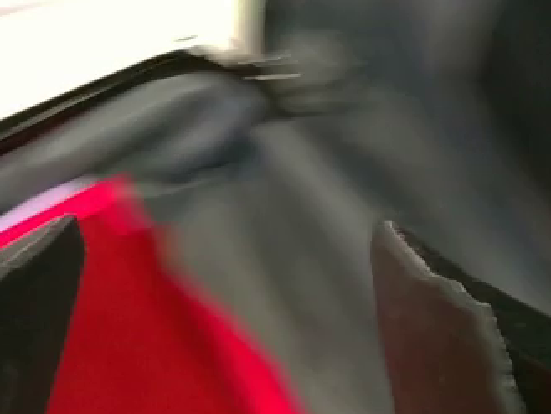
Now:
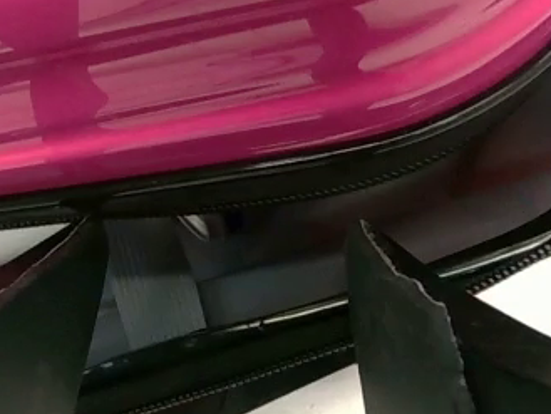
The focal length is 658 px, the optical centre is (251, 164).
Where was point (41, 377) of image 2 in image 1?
on the gripper
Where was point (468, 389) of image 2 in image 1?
on the gripper
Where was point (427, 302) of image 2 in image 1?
on the gripper
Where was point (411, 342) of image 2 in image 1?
on the gripper
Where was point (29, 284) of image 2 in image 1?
on the gripper
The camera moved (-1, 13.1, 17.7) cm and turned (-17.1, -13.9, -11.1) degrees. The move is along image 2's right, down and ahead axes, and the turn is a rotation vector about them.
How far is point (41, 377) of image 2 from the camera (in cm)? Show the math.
Same point in image 1: it moves with the camera, so can't triangulate
Depth by eye: about 10.9 cm
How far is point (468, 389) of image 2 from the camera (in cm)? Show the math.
Same point in image 1: it moves with the camera, so can't triangulate
Depth by eye: about 7.2 cm
